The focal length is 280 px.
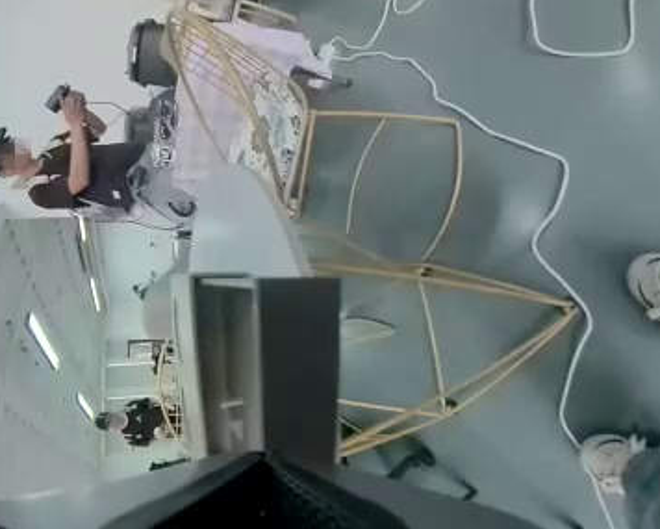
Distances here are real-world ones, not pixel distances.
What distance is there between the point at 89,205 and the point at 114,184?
0.19 meters

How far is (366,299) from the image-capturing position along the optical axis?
3.402 feet

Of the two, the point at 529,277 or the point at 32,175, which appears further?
the point at 32,175

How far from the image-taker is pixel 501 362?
0.64m

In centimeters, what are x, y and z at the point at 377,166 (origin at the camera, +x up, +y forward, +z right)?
(35.5, 103.4, 17.5)

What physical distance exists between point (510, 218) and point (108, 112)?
3405 millimetres

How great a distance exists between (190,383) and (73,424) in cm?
575.9

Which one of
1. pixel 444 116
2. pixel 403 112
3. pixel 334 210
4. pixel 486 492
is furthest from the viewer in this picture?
pixel 334 210

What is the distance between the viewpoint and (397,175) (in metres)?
0.96

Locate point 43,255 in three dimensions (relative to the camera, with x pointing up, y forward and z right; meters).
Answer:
(0.365, 3.000, -4.313)

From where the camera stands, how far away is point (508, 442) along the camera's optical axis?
1.908 feet

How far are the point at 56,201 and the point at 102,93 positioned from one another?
2028mm

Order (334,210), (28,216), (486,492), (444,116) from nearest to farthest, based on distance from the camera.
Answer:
1. (486,492)
2. (444,116)
3. (334,210)
4. (28,216)

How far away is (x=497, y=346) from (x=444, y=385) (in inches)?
7.77

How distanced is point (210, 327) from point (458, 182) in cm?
78.1

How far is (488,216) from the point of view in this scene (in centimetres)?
71.2

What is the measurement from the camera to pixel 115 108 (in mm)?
2256

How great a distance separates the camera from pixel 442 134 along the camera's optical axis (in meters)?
0.82

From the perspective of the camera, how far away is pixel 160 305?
0.93 meters

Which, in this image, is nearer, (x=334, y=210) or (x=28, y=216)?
(x=334, y=210)

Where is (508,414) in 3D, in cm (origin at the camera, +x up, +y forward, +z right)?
(-34.5, 60.0, 46.1)

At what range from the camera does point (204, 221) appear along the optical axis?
0.38 m

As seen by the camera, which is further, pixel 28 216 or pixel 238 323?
pixel 28 216
